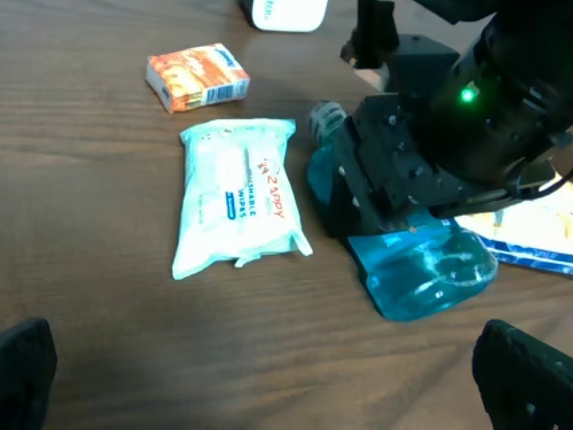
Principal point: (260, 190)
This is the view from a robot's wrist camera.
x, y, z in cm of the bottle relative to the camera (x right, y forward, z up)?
(10.0, 25.8, -4.6)
